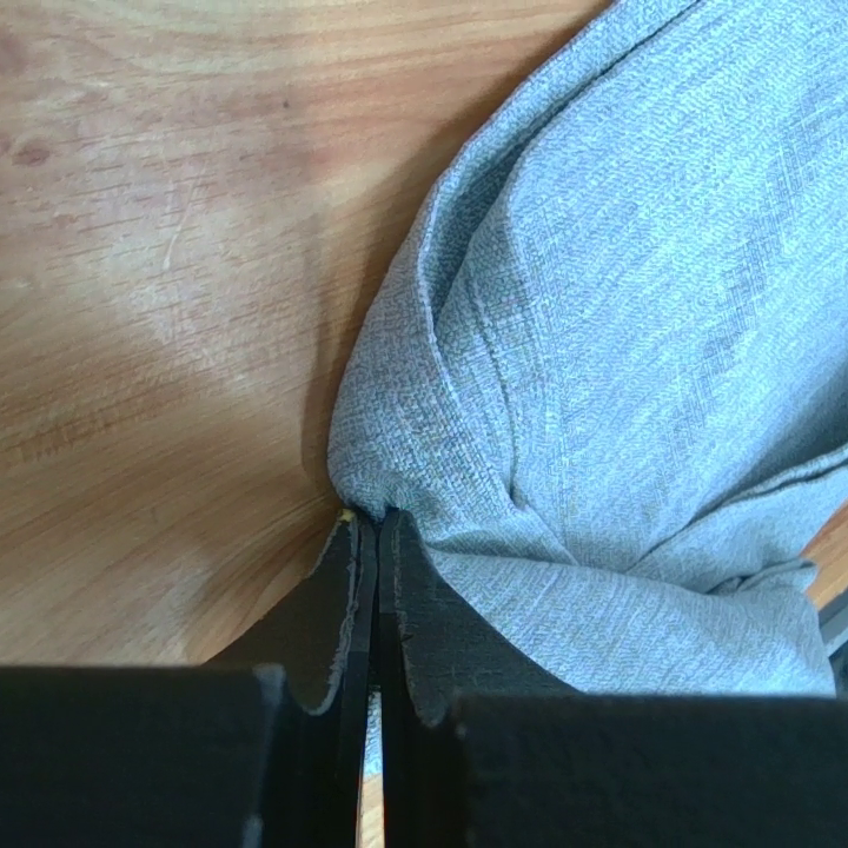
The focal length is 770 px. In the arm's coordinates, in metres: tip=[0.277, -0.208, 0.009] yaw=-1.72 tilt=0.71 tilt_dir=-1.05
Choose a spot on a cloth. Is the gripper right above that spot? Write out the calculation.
Cloth: pixel (678, 319)
Going straight down, the gripper lands at: (369, 522)
Error right in the image ≈ 0.088 m
Error up in the image ≈ 0.026 m
Image right, in the arm's axes = (cos(yaw), sin(yaw)) = (cos(-1.72), sin(-1.72)) = (-0.149, -0.989)
Image up, in the arm's axes = (-sin(yaw), cos(yaw)) = (0.989, -0.149)
Move = error right × image right + error up × image up = 0.088 × (-0.149, -0.989) + 0.026 × (0.989, -0.149) = (0.013, -0.091) m
Goal = tip + move = (0.277, -0.208) + (0.013, -0.091) = (0.290, -0.299) m
Length of the move = √(0.013² + (-0.091)²) = 0.092 m
Lined up (within 0.02 m)? 0.092 ≥ 0.02, so no
